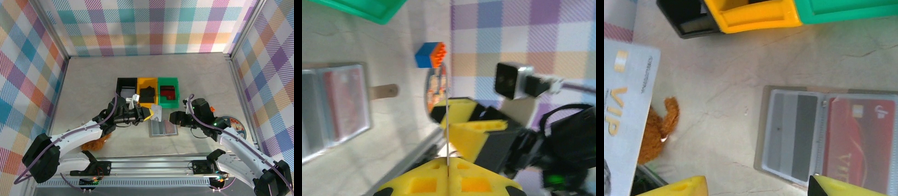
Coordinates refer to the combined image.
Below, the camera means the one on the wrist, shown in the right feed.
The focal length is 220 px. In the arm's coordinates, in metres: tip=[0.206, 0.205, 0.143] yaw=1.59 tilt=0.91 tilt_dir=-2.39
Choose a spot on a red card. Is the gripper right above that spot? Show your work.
Red card: pixel (859, 143)
Where the gripper would land: (852, 163)
Error right in the image ≈ 0.007 m
Error up in the image ≈ 0.017 m
Image right, in the arm's axes = (cos(yaw), sin(yaw)) = (cos(1.59), sin(1.59)) = (-0.019, 1.000)
Image up, in the arm's axes = (-sin(yaw), cos(yaw)) = (-1.000, -0.019)
Move = error right × image right + error up × image up = 0.007 × (-0.019, 1.000) + 0.017 × (-1.000, -0.019) = (-0.017, 0.007) m
New position = tip + move = (0.206, 0.205) + (-0.017, 0.007) = (0.189, 0.212) m
Distance to move = √((-0.017)² + 0.007²) = 0.018 m
Lined up (within 0.02 m)? 0.018 < 0.02, so yes
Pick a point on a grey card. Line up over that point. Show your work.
Grey card: pixel (793, 132)
Where the gripper would land: (852, 163)
Error right in the image ≈ -0.057 m
Error up in the image ≈ 0.029 m
Image right, in the arm's axes = (cos(yaw), sin(yaw)) = (cos(1.59), sin(1.59)) = (-0.019, 1.000)
Image up, in the arm's axes = (-sin(yaw), cos(yaw)) = (-1.000, -0.019)
Move = error right × image right + error up × image up = -0.057 × (-0.019, 1.000) + 0.029 × (-1.000, -0.019) = (-0.028, -0.058) m
New position = tip + move = (0.206, 0.205) + (-0.028, -0.058) = (0.178, 0.147) m
Distance to move = √((-0.028)² + (-0.058)²) = 0.064 m
Lined up to begin with (within 0.02 m)? 0.064 ≥ 0.02, so no
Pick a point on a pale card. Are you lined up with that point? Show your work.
Pale card: pixel (615, 110)
Where the gripper would land: (852, 163)
Error right in the image ≈ -0.065 m
Error up in the image ≈ 0.035 m
Image right, in the arm's axes = (cos(yaw), sin(yaw)) = (cos(1.59), sin(1.59)) = (-0.019, 1.000)
Image up, in the arm's axes = (-sin(yaw), cos(yaw)) = (-1.000, -0.019)
Move = error right × image right + error up × image up = -0.065 × (-0.019, 1.000) + 0.035 × (-1.000, -0.019) = (-0.034, -0.066) m
New position = tip + move = (0.206, 0.205) + (-0.034, -0.066) = (0.172, 0.139) m
Distance to move = √((-0.034)² + (-0.066)²) = 0.074 m
Lined up (within 0.02 m)? 0.074 ≥ 0.02, so no
